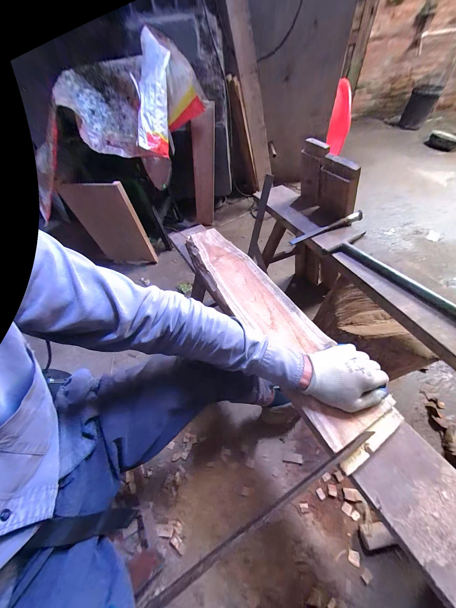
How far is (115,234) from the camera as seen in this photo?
127.6cm

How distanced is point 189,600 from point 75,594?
0.434 meters

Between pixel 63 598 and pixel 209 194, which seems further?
pixel 209 194

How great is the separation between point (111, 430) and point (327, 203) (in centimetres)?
89.9

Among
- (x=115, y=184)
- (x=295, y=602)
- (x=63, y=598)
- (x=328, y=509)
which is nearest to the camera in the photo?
(x=63, y=598)

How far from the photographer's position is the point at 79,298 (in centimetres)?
24.8

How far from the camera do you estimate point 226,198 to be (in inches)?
66.73

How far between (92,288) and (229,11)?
1619 mm

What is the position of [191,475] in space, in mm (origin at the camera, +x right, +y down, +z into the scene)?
(-120, 560, 688)

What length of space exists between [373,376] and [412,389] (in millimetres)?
738

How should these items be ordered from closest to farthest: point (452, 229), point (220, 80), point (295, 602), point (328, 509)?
point (295, 602) → point (328, 509) → point (220, 80) → point (452, 229)

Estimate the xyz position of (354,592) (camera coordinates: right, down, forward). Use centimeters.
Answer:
(31.4, 71.9, 52.5)

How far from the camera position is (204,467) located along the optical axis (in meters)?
0.694

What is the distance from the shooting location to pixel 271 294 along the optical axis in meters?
0.501

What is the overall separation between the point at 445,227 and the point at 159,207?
6.158 ft

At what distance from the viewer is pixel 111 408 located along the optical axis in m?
0.398

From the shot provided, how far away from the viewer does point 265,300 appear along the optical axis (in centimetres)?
49.0

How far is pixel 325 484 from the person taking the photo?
2.133 ft

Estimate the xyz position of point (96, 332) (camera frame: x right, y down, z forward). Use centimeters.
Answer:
(-17.6, 3.9, 28.4)

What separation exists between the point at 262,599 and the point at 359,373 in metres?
0.666

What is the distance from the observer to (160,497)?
661 mm

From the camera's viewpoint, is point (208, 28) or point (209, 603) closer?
point (209, 603)

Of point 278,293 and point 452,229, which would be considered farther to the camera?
point 452,229
